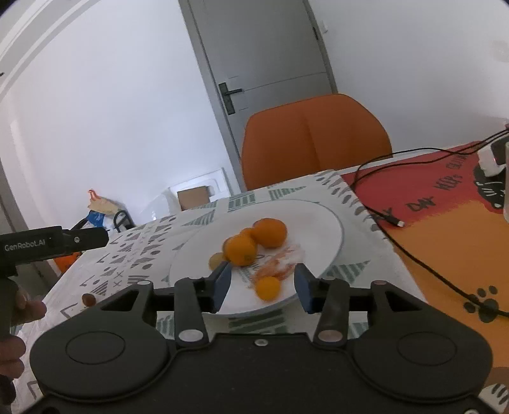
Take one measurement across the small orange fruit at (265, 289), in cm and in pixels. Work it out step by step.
Physical span ≈ 2.6 cm
Edge pixels: (254, 289), (281, 289)
Span in pixels = 281 - 254 = 27 px
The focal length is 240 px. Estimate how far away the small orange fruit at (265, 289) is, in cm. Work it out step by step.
Distance = focal length · physical span / span in pixels = 240 · 2.6 / 27 = 23.1 cm
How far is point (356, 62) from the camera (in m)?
1.065
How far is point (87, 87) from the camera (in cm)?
136.9
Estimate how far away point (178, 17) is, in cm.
122.8
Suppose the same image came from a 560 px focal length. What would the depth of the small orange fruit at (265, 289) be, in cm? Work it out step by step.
Distance = focal length · physical span / span in pixels = 560 · 2.6 / 27 = 53.9 cm
